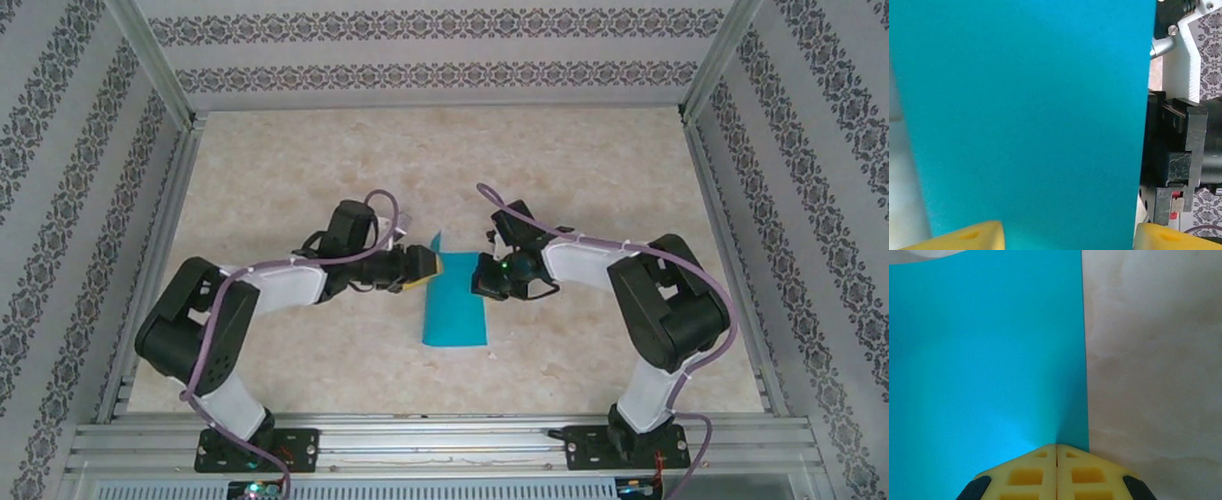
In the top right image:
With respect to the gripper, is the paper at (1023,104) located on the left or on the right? Left.
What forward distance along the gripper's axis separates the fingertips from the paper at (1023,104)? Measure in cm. 1.5 cm.
